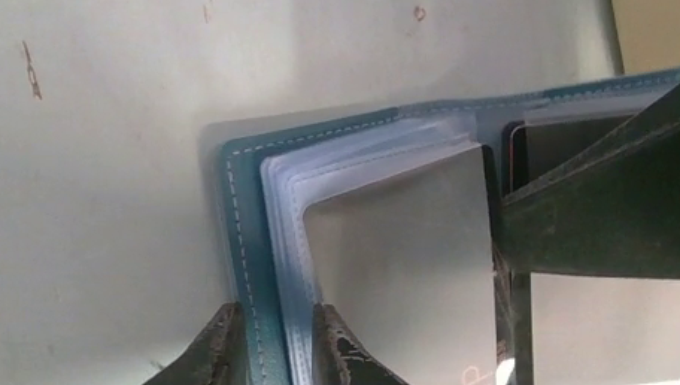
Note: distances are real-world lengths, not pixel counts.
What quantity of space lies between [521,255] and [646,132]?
0.149 ft

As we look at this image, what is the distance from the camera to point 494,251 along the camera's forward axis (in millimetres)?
175

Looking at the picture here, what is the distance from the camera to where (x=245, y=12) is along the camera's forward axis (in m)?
0.15

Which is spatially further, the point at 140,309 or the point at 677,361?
the point at 677,361

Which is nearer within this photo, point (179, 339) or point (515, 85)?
point (179, 339)

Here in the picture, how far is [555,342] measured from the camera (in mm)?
191

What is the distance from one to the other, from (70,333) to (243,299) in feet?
0.13

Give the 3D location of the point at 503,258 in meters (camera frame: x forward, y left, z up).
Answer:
(0.177, -0.044, -0.018)

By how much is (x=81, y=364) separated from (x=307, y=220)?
0.06 meters

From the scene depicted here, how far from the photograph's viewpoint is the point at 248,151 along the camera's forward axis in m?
0.15

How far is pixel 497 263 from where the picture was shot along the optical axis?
176 millimetres

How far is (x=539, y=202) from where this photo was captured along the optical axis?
0.17 m

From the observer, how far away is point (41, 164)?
0.12m

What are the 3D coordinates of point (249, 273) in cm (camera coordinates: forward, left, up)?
(14.9, 2.1, -1.9)

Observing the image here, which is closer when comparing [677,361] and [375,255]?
[375,255]

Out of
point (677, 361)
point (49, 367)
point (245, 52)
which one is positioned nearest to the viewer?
point (49, 367)

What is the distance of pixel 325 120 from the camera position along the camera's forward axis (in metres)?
0.16

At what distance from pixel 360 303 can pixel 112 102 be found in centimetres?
7.5

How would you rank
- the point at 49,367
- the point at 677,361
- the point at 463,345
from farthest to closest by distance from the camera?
the point at 677,361
the point at 463,345
the point at 49,367

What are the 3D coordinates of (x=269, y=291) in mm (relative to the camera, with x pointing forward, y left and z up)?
(151, 17, -24)

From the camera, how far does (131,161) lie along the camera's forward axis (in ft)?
0.43

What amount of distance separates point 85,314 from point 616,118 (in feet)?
0.47

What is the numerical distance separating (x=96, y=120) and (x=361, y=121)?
69 millimetres
